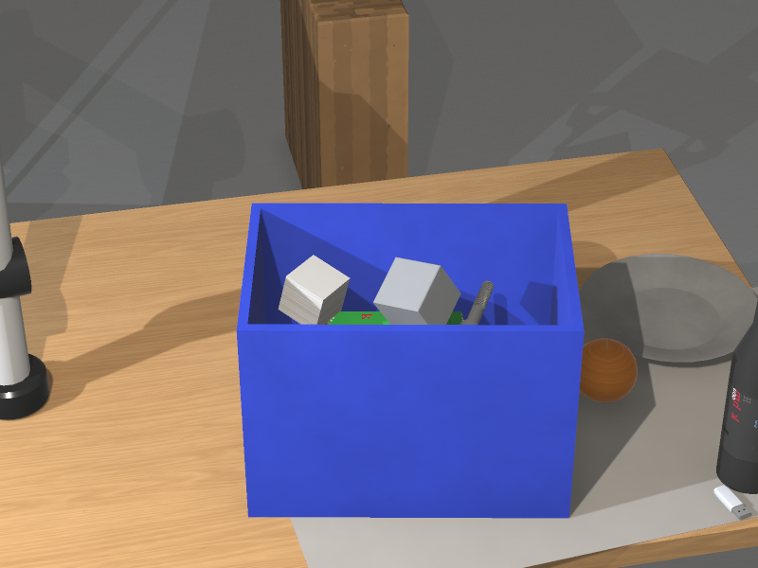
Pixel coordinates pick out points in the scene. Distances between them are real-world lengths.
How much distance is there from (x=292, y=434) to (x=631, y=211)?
25.32 inches

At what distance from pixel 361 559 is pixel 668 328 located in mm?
470

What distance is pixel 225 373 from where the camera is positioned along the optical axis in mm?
1863

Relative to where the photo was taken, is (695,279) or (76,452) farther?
(695,279)

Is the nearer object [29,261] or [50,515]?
[50,515]

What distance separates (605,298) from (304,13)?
1.47 meters

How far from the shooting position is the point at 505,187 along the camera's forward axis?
2.15 meters

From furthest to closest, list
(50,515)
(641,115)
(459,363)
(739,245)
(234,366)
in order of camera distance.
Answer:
(641,115) → (739,245) → (234,366) → (50,515) → (459,363)

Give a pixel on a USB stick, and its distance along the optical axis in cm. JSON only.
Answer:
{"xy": [731, 502], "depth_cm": 169.2}

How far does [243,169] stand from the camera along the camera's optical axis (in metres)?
3.67

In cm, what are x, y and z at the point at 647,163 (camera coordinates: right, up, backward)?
(32.6, 14.6, -218.9)

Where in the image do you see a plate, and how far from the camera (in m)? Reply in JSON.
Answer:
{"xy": [668, 307], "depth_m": 1.946}

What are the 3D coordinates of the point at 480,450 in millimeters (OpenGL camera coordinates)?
(92, -151, -1637)

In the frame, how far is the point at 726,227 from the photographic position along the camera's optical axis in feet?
11.48

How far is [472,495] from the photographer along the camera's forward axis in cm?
167.0

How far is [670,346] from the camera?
1889mm

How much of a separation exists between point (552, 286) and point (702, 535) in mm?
280

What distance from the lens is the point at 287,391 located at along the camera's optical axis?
1.60 m

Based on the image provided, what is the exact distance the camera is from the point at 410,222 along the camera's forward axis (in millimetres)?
1722
